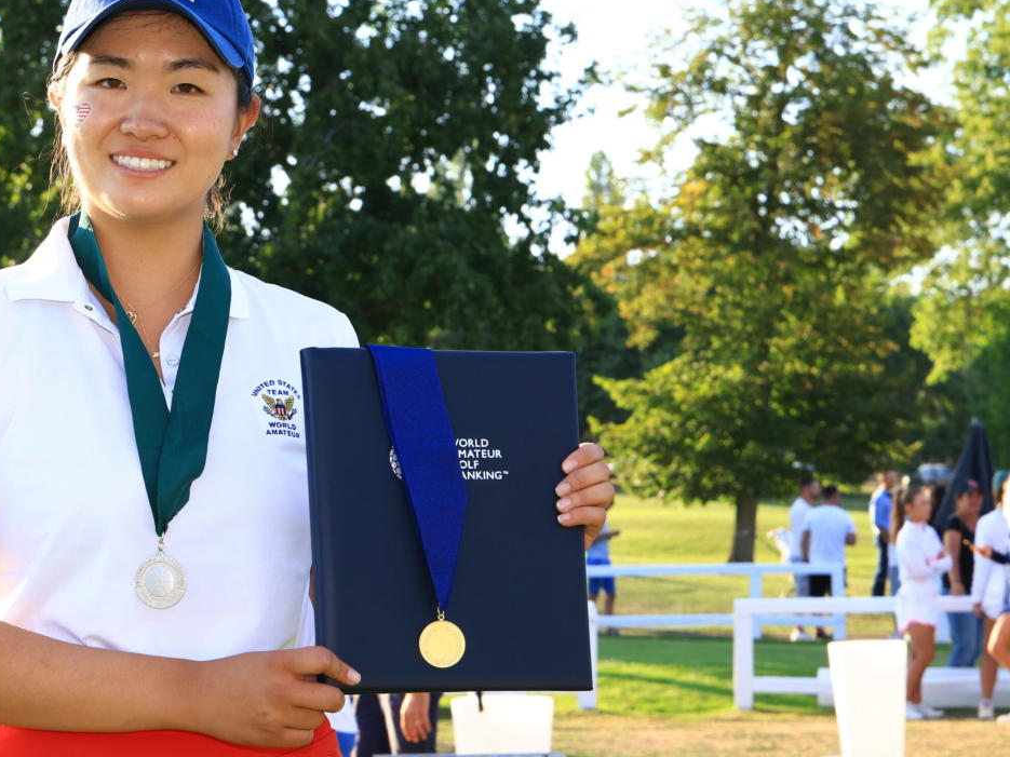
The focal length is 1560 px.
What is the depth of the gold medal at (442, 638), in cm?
218.6
